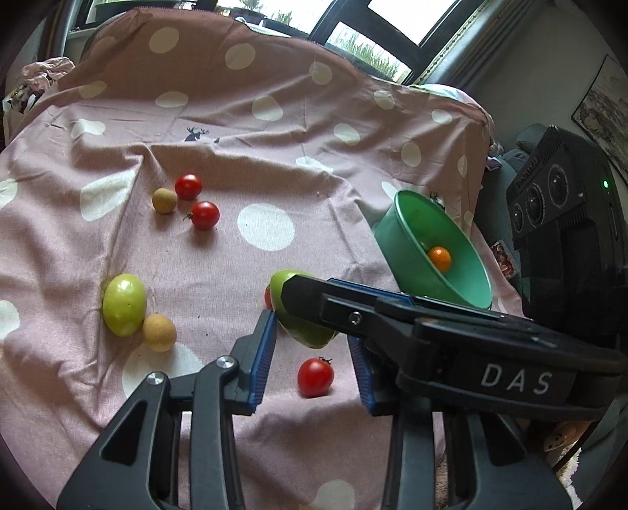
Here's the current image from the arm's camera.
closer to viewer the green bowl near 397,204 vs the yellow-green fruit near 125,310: yellow-green fruit
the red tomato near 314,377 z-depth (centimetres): 16.1
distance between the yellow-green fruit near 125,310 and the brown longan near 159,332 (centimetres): 2.8
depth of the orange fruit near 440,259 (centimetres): 34.8
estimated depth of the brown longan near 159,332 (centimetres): 13.0
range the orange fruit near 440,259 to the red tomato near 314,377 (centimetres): 28.6
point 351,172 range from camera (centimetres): 44.3
